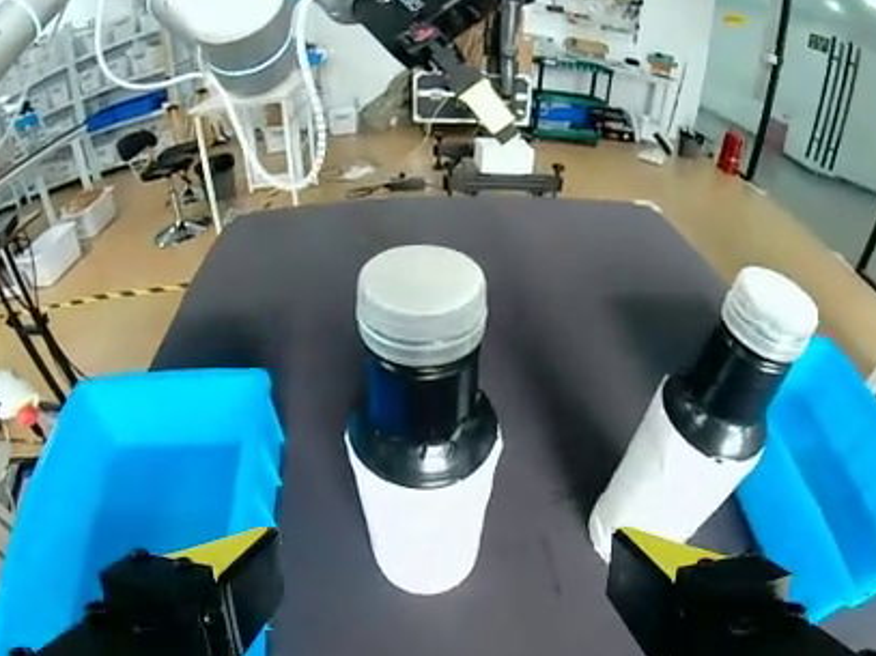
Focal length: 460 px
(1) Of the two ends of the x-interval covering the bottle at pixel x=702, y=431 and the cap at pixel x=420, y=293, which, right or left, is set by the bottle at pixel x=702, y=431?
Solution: Right.
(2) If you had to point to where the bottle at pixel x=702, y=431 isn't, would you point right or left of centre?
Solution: Left.
